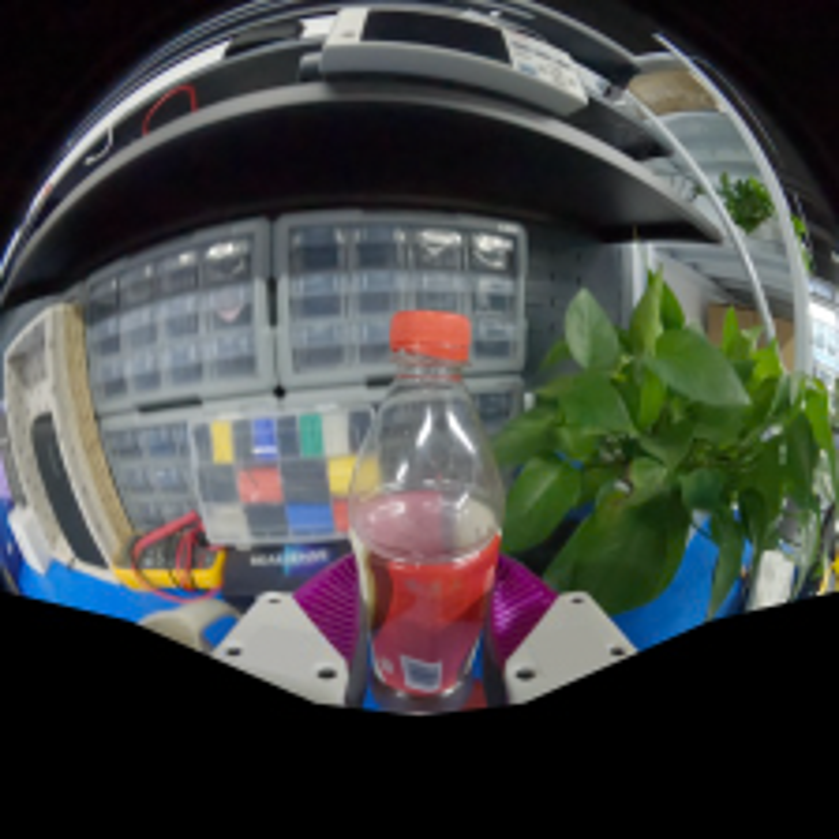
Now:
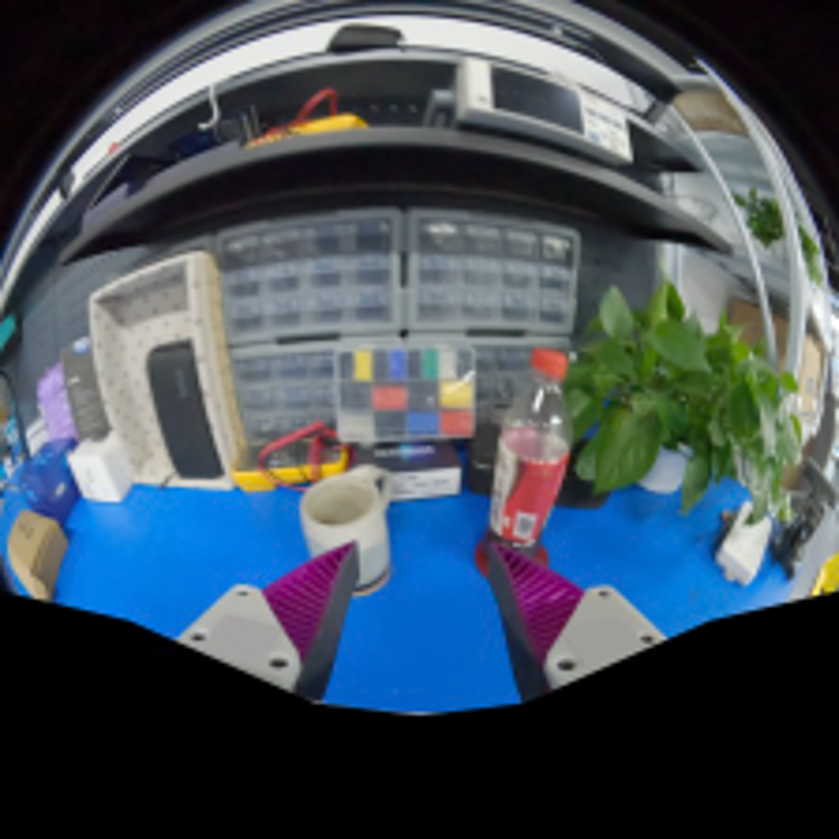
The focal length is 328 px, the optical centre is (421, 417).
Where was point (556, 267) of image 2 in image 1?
[494, 277]
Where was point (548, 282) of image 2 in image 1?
[485, 299]
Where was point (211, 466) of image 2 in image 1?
[97, 555]
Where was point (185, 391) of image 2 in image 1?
[58, 470]
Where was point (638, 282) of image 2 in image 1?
[606, 297]
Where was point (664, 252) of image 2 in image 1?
[632, 258]
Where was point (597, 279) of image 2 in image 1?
[553, 298]
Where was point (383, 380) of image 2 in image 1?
[249, 461]
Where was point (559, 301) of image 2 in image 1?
[503, 325]
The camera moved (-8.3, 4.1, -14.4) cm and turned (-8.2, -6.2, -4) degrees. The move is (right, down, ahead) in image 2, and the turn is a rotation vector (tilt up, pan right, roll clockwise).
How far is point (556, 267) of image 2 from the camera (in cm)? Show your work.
Same point in image 1: (494, 277)
Lens distortion: too large to triangulate
Depth: about 44.5 cm
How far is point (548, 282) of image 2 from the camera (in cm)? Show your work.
Same point in image 1: (485, 299)
Lens distortion: too large to triangulate
Depth: about 45.6 cm
